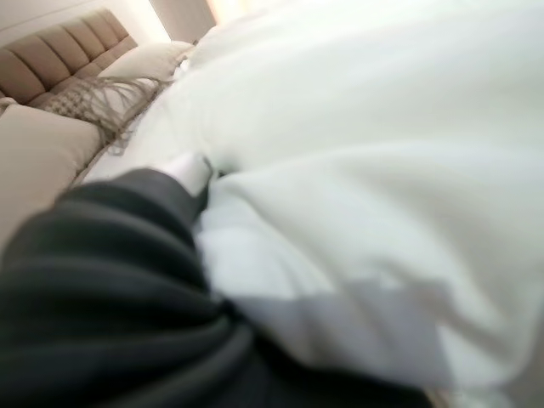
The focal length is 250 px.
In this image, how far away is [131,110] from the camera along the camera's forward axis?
98.5 centimetres

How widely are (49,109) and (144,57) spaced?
1.805 feet

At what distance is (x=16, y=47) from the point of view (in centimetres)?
100.8

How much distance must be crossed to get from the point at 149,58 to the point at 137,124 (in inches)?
20.87

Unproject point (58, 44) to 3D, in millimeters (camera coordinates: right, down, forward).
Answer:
(-892, -754, 1193)

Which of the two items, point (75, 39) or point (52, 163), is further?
point (75, 39)

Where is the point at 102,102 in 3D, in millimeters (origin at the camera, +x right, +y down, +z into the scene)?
(-531, -374, 932)

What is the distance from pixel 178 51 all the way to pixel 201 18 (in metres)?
1.629

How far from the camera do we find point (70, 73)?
121.6 cm

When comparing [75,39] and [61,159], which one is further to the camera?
[75,39]

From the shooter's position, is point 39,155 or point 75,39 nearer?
point 39,155

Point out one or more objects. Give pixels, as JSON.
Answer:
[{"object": "dark cover", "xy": [102, 280]}, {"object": "duvet", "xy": [356, 170]}]

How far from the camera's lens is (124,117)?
3.119 feet

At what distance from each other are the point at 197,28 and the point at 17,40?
2103 millimetres

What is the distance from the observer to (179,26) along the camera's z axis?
263.0 centimetres

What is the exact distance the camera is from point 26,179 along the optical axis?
0.667 metres

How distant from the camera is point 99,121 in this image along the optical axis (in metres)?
0.898

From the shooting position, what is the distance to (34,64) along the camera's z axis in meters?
1.060
